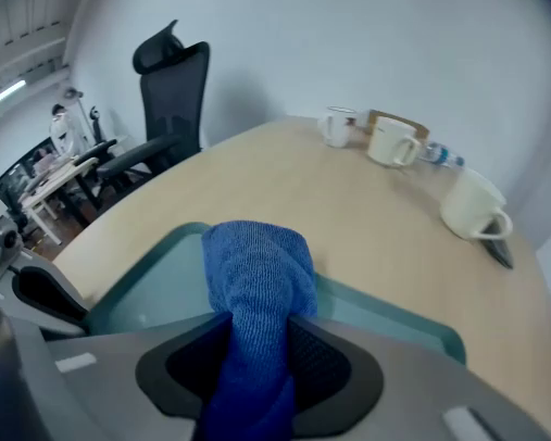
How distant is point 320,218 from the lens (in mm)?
208

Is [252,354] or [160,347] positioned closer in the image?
[160,347]

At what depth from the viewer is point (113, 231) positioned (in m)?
0.188

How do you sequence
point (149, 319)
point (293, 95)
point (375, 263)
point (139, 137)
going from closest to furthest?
point (149, 319), point (375, 263), point (293, 95), point (139, 137)

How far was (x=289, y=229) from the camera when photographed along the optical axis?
135 mm

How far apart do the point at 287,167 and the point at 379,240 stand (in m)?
0.207

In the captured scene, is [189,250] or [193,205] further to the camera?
[193,205]

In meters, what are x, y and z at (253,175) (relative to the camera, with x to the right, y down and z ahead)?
(-0.039, -0.082, 0.291)

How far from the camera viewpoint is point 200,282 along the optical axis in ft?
0.456

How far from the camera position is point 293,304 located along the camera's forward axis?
0.351 ft

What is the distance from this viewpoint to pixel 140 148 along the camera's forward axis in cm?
33.2

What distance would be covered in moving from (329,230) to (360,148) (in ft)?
1.126

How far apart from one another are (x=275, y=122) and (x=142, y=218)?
2.000ft

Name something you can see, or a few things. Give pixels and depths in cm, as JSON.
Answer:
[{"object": "tray", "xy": [135, 287], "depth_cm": 13.0}, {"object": "cloth", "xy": [255, 275], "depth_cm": 10.3}]

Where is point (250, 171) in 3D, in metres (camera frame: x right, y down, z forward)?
(-0.047, -0.095, 0.304)

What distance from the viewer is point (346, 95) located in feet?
1.847

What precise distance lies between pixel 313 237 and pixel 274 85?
0.805 metres

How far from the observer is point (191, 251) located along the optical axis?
167 millimetres
